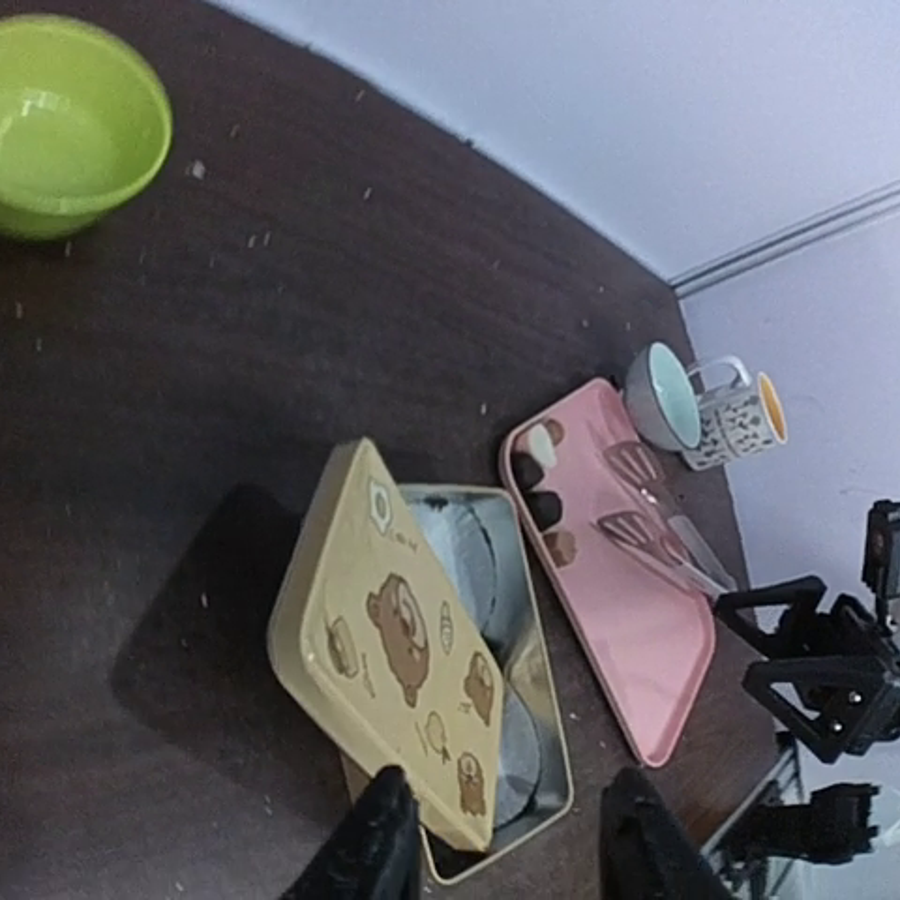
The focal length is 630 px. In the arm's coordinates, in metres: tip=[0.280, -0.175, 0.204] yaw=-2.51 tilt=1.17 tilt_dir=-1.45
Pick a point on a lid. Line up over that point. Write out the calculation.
Lid: at (377, 647)
Going straight down, the gripper lands at: (138, 754)
Gap right in the picture ≈ 0.059 m
Gap up in the picture ≈ 0.052 m
Picture right, in the arm's axes = (cos(yaw), sin(yaw)) = (cos(-2.51), sin(-2.51)) = (-0.807, -0.590)
Picture up, in the arm's axes = (-sin(yaw), cos(yaw)) = (0.590, -0.807)
Move = gap right · picture right + gap up · picture up = 0.059 · (-0.807, -0.590) + 0.052 · (0.590, -0.807) = (-0.017, -0.077) m
New position = tip + move = (0.280, -0.175) + (-0.017, -0.077) = (0.263, -0.252) m
Distance to move = √((-0.017)² + (-0.077)²) = 0.079 m
Lined up to begin with (within 0.02 m)? 0.079 ≥ 0.02, so no
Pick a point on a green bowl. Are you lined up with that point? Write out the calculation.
Green bowl: at (51, 113)
Going straight down, the gripper lands at: (138, 754)
Gap right in the picture ≈ -0.147 m
Gap up in the picture ≈ 0.259 m
Picture right, in the arm's axes = (cos(yaw), sin(yaw)) = (cos(-2.51), sin(-2.51)) = (-0.807, -0.590)
Picture up, in the arm's axes = (-sin(yaw), cos(yaw)) = (0.590, -0.807)
Move = gap right · picture right + gap up · picture up = -0.147 · (-0.807, -0.590) + 0.259 · (0.590, -0.807) = (0.271, -0.122) m
New position = tip + move = (0.280, -0.175) + (0.271, -0.122) = (0.551, -0.297) m
Distance to move = √(0.271² + (-0.122)²) = 0.297 m
Lined up (within 0.02 m)? 0.297 ≥ 0.02, so no
